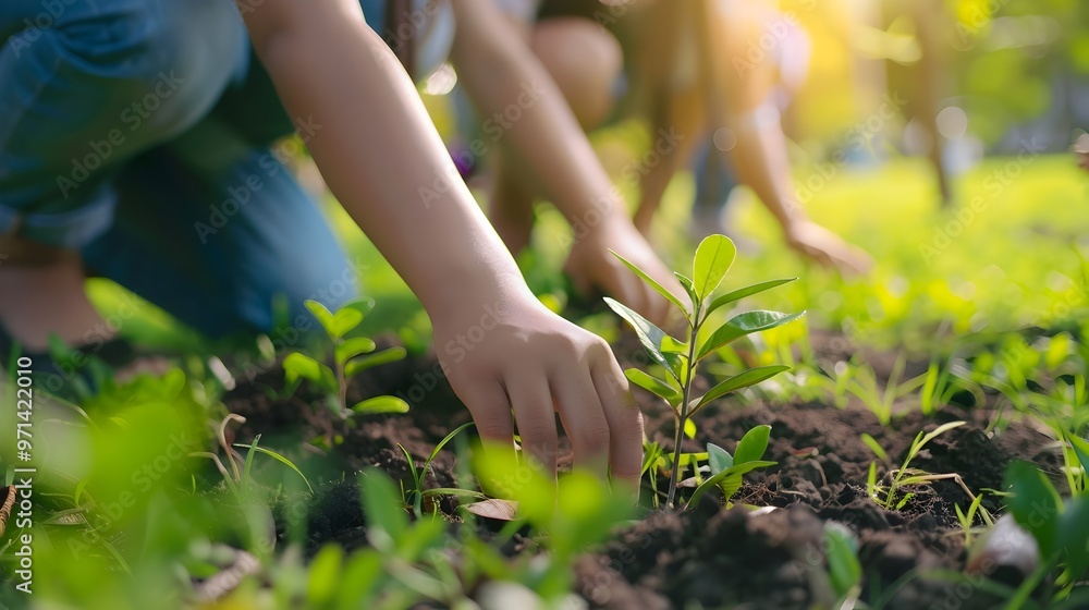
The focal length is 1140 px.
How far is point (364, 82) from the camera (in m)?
0.710
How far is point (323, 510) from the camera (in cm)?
66.3
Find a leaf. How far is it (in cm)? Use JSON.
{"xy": [744, 328], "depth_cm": 61.9}
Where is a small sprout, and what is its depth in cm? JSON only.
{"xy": [699, 349], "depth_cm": 66.1}
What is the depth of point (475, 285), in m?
0.653
